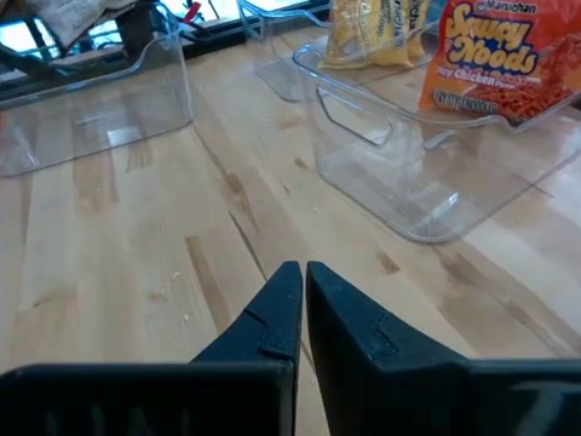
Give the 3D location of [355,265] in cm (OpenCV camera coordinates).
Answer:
(4.6, 3.5, 28.8)

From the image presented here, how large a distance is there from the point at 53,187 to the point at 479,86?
1.454 ft

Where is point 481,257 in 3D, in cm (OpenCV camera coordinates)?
(13.4, 2.8, 28.3)

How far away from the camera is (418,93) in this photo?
1.527 feet

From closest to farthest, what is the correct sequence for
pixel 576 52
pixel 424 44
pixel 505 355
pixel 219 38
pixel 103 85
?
pixel 505 355
pixel 576 52
pixel 103 85
pixel 424 44
pixel 219 38

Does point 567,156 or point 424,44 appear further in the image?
point 424,44

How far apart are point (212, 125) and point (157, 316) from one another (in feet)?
0.873

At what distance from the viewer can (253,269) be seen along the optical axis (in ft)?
0.967

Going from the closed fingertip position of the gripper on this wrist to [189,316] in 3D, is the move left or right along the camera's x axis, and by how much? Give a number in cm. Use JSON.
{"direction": "left", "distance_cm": 7.6}

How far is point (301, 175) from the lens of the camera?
375mm

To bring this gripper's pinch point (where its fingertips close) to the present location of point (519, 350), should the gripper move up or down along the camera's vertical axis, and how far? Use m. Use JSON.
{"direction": "down", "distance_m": 0.058}

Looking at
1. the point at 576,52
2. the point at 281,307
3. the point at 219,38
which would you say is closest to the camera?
the point at 281,307

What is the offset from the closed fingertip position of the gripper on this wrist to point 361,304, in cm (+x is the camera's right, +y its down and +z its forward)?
(0.8, -0.1, -3.0)

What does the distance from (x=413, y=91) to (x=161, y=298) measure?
0.369m

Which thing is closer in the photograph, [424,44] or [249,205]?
[249,205]

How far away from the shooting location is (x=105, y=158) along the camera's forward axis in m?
0.436

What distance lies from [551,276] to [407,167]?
0.398ft

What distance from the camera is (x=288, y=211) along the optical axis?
339 mm

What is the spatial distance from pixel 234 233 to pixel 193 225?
4.0 centimetres

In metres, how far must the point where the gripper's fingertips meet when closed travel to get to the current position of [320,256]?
0.189

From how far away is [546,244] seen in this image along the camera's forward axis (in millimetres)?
287

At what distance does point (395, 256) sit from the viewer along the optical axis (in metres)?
0.291

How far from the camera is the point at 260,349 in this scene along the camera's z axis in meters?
0.061

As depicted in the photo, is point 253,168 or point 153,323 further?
point 253,168

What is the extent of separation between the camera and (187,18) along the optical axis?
64.8 cm

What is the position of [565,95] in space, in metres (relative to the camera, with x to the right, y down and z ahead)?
(0.239, -0.107, 0.349)

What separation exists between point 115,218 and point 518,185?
0.352 m
